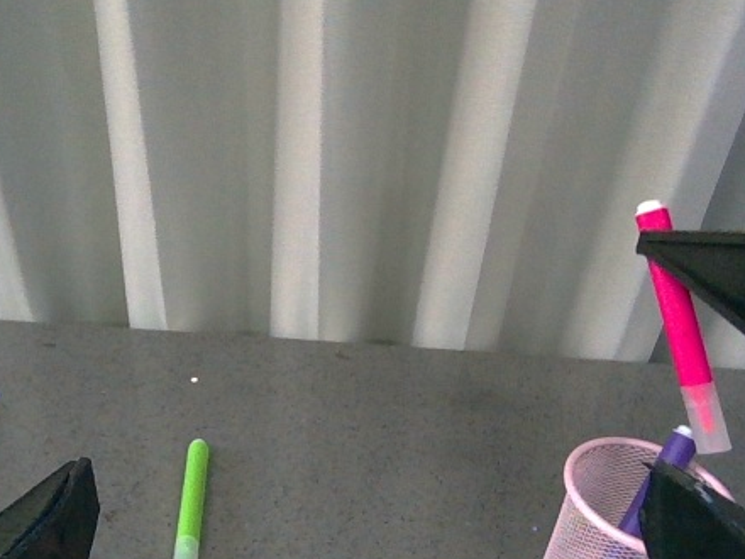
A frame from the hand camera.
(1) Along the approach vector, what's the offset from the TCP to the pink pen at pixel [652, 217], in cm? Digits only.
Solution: 22.9
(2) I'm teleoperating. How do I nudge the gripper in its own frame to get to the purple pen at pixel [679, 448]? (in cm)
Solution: 20.3 right, 16.8 down, 22.0 forward
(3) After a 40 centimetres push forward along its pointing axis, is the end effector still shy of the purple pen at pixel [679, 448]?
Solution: No.
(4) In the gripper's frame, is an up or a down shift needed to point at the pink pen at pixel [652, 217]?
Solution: down
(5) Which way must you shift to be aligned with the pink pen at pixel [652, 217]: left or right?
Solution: right
